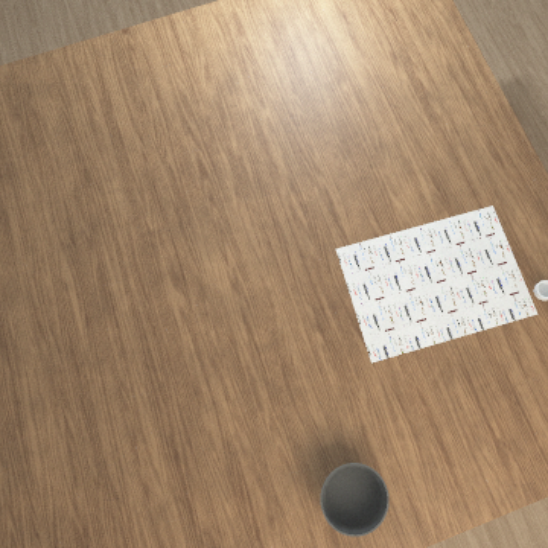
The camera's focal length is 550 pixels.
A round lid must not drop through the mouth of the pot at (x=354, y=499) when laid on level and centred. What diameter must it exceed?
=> Approximately 0.10 m.
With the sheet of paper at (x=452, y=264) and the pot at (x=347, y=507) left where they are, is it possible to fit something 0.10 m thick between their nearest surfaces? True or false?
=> True.
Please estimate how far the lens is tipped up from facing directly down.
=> Approximately 18 deg.
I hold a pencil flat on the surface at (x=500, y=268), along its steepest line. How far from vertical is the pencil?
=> Approximately 90 deg.
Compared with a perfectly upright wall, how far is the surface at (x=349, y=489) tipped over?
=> Approximately 90 deg.
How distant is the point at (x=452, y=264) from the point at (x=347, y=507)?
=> Approximately 0.44 m.
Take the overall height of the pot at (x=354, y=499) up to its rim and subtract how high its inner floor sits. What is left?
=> Approximately 0.05 m.
